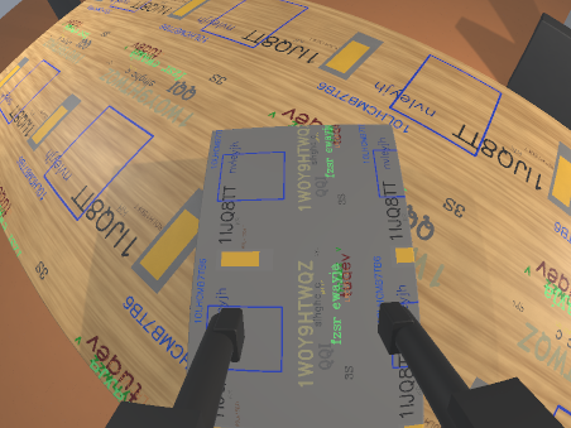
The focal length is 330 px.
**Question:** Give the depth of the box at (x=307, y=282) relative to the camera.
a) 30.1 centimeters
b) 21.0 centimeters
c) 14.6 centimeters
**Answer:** b

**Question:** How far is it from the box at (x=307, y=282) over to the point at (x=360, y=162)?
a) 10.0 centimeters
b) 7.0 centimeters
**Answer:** a

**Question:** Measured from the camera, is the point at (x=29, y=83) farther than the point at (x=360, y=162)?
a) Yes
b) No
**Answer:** a

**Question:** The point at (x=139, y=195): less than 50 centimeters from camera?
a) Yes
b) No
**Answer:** a

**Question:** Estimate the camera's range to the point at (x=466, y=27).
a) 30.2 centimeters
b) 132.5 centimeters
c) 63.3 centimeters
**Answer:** b

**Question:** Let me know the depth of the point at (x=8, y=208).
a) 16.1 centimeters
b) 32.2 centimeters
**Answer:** b

